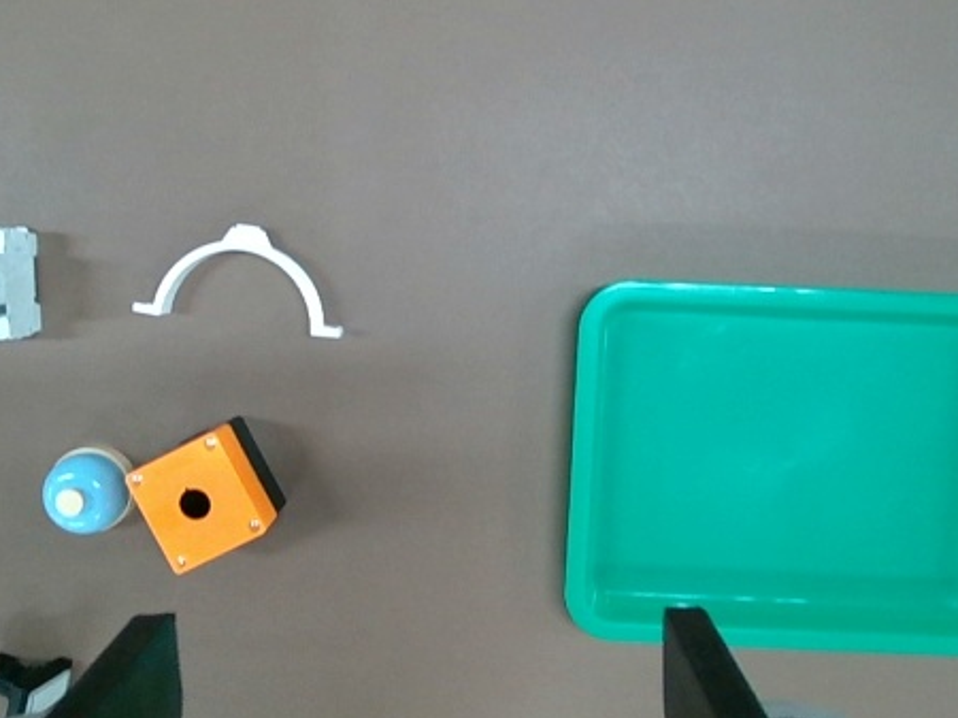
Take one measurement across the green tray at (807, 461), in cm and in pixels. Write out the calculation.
True size ~ 26.1 cm
Edge pixels: (799, 646), (813, 290)
Apparent size = sqrt((813 - 799)**2 + (646 - 290)**2) = 356 px
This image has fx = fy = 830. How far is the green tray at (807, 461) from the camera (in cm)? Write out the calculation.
Distance = focal length * true size / apparent size = 830 * 26.1 / 356 = 60.9 cm
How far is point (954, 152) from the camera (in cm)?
59.0
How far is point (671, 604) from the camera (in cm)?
61.8
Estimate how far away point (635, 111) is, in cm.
59.2
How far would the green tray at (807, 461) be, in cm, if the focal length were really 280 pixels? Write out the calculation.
Distance = focal length * true size / apparent size = 280 * 26.1 / 356 = 20.5 cm
